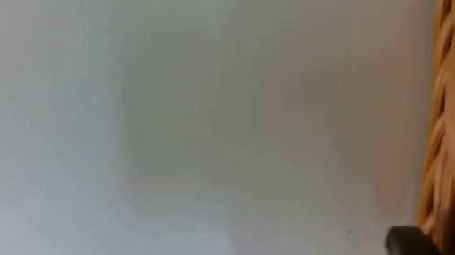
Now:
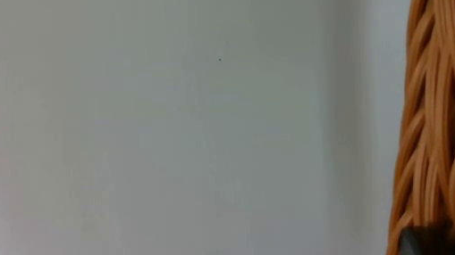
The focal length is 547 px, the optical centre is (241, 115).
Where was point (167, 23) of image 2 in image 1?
out of view
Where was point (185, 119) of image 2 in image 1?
out of view
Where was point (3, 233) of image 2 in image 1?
out of view
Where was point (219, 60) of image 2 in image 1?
out of view
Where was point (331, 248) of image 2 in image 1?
out of view
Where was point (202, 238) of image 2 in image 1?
out of view
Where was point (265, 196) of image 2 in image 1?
out of view
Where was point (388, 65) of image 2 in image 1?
out of view
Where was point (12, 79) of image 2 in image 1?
out of view
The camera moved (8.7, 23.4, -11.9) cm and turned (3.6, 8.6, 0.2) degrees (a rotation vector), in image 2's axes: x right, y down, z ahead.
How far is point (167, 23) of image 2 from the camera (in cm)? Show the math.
Same point in image 1: out of view, so can't triangulate
Depth by eye ≈ 29.5 cm
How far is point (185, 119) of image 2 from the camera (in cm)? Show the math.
Same point in image 1: out of view, so can't triangulate
Depth by eye ≈ 30.6 cm
